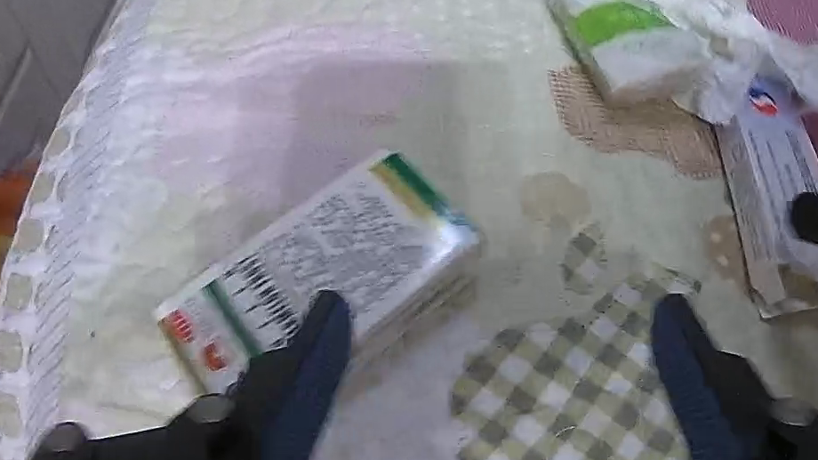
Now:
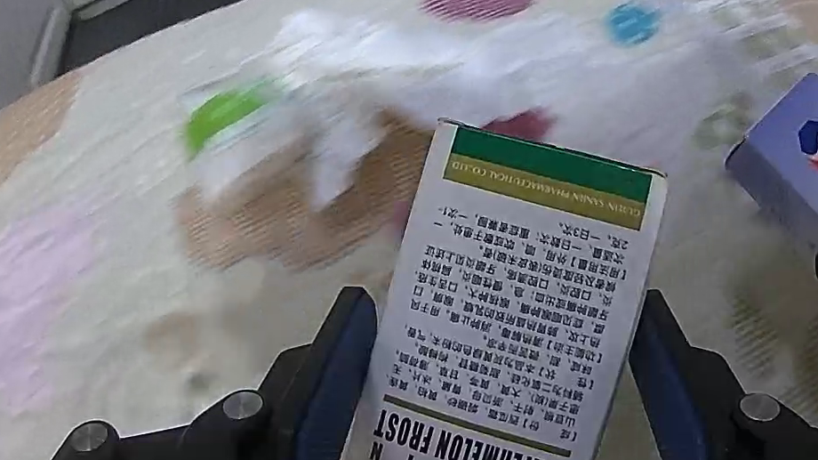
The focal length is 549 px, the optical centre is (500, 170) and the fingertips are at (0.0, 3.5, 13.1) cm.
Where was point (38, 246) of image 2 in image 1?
[341, 61]
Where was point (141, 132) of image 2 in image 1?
out of view
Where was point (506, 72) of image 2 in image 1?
out of view
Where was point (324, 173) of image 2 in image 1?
[711, 104]
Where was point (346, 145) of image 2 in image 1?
[737, 90]
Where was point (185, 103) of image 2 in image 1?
out of view
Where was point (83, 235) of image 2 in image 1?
[412, 69]
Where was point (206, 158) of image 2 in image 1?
[610, 50]
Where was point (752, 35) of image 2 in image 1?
out of view
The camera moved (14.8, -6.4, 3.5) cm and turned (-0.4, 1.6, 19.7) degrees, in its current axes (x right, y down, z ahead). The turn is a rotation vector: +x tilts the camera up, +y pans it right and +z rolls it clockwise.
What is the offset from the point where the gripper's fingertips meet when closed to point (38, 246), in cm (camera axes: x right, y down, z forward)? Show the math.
Match in image 1: (341, 61)
Lens distortion: too large to triangulate
Depth ≈ 20.8 cm
Right of the camera ≈ -24.1 cm
Down from the camera ≈ 4.0 cm
Offset = (right, down, depth) − fingertips = (-24.1, 4.0, 20.8) − (0.0, 3.5, 13.1) = (-24.1, 0.5, 7.7) cm
Between the fingers? no
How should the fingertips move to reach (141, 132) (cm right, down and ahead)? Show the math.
Match in image 1: out of view, so can't triangulate
Depth ≈ 24.7 cm
Right of the camera ≈ -19.2 cm
Down from the camera ≈ -2.1 cm
Offset = (right, down, depth) − fingertips = (-19.2, -2.1, 24.7) − (0.0, 3.5, 13.1) = (-19.2, -5.6, 11.6) cm
Between the fingers? no
